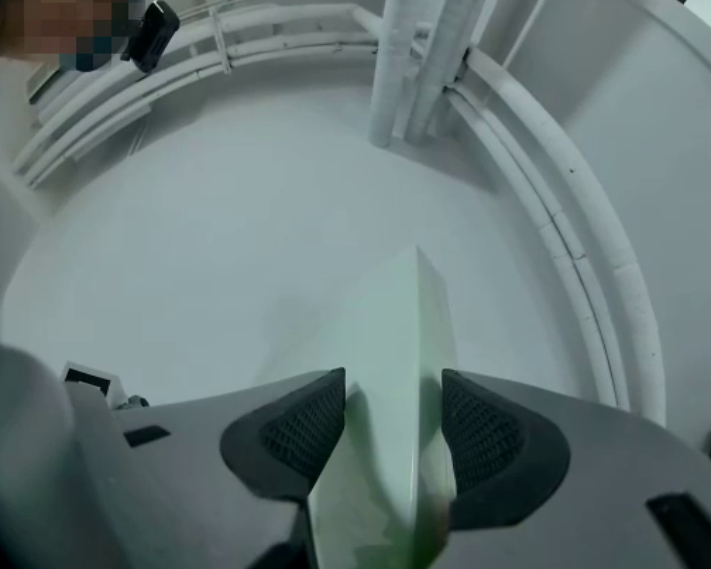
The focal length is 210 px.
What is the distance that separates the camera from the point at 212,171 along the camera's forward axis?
2.883 ft

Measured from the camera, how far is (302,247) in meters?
0.794

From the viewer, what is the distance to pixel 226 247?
2.585 ft

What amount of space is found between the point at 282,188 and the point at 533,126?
37.68 inches

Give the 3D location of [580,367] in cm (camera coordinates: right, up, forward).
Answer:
(103.0, -42.2, 63.7)

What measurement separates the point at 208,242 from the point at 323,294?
1.735 ft

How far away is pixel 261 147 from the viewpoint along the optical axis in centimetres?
91.4

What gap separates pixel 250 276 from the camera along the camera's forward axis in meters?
0.765

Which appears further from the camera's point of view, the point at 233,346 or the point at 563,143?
the point at 233,346

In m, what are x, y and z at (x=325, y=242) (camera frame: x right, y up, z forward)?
(-0.116, 0.159, 0.800)

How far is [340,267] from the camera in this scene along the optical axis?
30.64 inches

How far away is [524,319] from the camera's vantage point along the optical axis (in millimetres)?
721

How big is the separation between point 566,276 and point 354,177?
2.956ft

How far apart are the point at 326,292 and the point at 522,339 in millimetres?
806

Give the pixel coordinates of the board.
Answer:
[388,407]

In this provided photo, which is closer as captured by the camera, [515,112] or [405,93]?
[515,112]

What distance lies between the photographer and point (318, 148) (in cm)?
91.4
